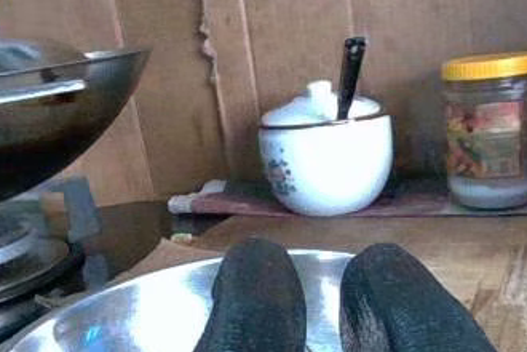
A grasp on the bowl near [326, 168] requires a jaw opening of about 109 mm.
